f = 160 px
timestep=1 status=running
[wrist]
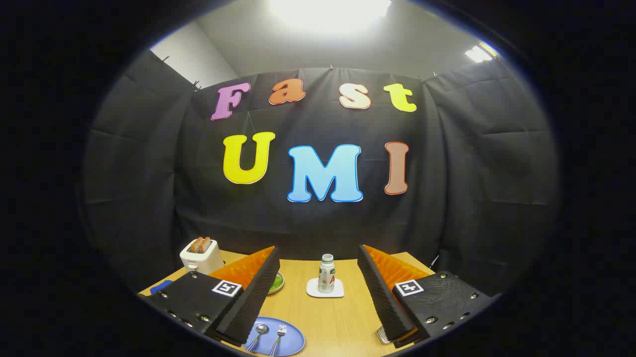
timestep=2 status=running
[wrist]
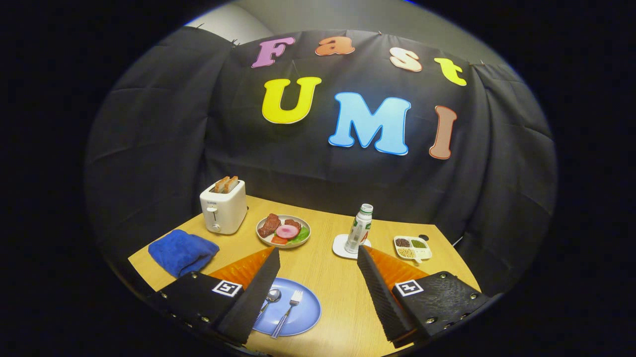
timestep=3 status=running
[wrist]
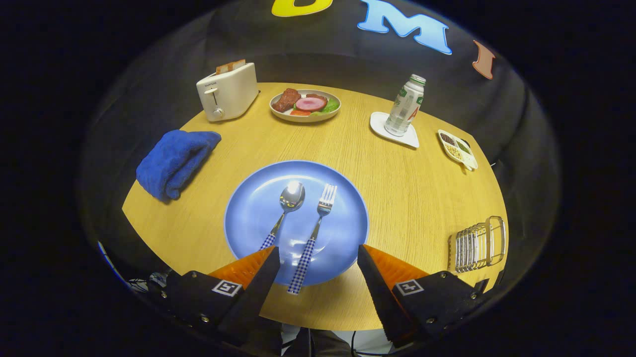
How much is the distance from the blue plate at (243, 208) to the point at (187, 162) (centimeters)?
17.0
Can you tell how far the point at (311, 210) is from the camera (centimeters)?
24.2
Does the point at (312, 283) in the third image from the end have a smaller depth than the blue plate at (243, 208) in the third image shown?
No
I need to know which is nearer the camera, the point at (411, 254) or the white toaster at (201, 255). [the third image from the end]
white toaster at (201, 255)
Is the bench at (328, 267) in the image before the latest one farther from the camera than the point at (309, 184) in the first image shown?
No
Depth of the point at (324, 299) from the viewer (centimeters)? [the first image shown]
41.7
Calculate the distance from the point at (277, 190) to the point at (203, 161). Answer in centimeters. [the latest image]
21.6
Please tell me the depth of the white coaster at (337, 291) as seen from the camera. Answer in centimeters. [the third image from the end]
45.8
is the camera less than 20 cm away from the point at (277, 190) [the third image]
No
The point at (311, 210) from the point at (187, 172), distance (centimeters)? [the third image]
25.7
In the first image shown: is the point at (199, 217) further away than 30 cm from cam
Yes
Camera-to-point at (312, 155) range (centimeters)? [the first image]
74.0
